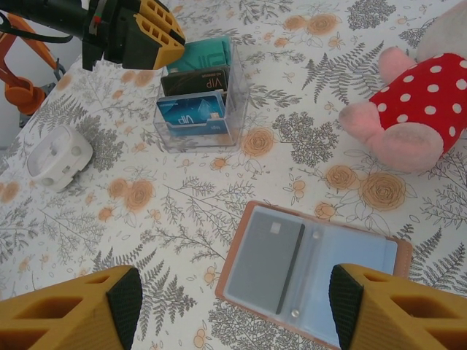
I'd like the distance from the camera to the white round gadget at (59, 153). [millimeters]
408 mm

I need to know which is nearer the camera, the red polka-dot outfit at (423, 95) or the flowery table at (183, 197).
the red polka-dot outfit

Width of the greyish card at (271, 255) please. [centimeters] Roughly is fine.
5 cm

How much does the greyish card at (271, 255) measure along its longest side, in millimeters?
91 mm

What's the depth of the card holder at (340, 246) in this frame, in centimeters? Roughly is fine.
25 cm

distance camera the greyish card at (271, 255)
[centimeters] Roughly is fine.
28 cm

